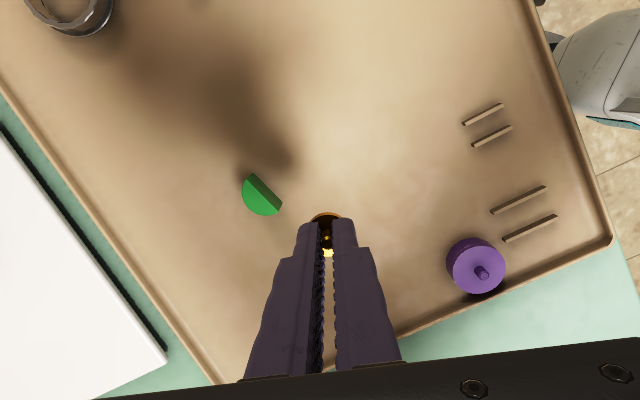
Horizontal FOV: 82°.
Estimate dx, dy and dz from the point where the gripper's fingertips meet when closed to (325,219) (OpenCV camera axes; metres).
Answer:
(-0.002, -0.011, 0.002)

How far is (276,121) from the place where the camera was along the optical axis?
280 mm

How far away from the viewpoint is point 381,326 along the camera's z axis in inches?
4.06

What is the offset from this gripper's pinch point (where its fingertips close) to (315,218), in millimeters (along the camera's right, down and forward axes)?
(-7, -12, 2)

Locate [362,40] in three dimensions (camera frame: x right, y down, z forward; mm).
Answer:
(30, -114, 264)

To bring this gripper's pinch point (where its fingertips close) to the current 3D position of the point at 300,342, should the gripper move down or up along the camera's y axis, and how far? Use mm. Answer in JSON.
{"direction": "down", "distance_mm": 17}

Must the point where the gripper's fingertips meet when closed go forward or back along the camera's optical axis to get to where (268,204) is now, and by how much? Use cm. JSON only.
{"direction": "forward", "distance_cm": 6.3}

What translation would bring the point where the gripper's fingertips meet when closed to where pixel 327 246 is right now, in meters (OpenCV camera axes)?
(-0.001, 0.003, -0.006)

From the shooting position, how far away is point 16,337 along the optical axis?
321mm

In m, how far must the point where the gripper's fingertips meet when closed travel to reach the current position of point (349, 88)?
0.12

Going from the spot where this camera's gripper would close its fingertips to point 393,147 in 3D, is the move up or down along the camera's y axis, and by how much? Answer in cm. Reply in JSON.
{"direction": "up", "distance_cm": 6.3}

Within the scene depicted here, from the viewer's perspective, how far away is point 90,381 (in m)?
0.33

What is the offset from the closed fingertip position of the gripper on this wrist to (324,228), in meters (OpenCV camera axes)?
(-0.002, -0.006, 0.004)

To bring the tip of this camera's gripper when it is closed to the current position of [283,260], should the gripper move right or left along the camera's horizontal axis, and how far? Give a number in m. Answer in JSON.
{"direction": "left", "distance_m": 0.020}

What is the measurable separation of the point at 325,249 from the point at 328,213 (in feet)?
0.07

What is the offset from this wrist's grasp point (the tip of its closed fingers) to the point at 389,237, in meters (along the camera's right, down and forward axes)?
(0.052, 0.008, 0.096)

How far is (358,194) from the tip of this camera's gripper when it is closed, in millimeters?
94

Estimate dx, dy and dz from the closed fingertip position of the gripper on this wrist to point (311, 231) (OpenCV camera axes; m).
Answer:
(-0.009, -0.006, -0.018)
